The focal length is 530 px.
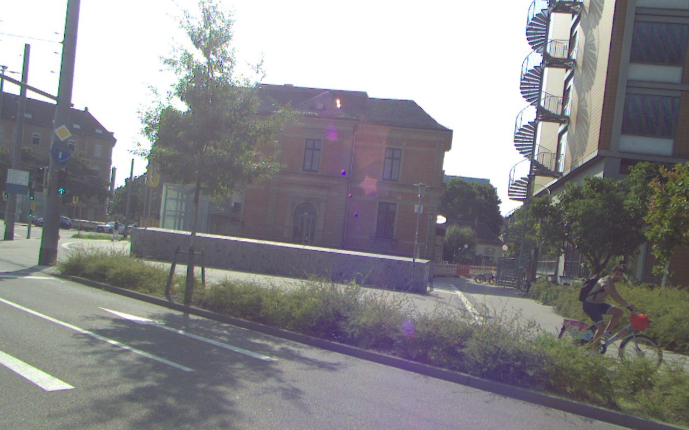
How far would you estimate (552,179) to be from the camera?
125 ft

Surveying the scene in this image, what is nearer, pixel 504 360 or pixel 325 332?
pixel 504 360

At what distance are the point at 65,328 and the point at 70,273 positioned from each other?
8520 mm

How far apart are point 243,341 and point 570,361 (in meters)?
4.95

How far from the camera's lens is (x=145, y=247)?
2583cm

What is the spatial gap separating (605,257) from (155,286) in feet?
80.2

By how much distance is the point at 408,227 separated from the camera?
133 feet

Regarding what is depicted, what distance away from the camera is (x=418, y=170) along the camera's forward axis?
4080 centimetres

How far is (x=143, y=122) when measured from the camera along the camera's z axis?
12669mm

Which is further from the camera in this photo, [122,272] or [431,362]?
[122,272]

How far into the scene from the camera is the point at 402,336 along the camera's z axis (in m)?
8.44

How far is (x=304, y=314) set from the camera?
377 inches

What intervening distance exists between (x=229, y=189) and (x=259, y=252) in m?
10.5

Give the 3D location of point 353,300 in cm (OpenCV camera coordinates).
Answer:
(18, 161, 1032)

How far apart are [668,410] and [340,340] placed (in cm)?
500

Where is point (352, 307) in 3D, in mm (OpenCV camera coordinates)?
(154, 1721, 10083)

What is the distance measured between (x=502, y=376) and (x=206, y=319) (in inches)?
236

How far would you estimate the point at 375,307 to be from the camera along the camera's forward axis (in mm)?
9950

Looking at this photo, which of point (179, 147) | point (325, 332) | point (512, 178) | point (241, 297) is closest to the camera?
point (325, 332)

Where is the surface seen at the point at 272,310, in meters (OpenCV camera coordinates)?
(-1.37, 1.75, 10.13)

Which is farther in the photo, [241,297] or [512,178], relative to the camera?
[512,178]

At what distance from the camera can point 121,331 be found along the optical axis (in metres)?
8.16

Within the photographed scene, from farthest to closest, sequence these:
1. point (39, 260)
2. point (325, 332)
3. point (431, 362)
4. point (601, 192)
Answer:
1. point (601, 192)
2. point (39, 260)
3. point (325, 332)
4. point (431, 362)
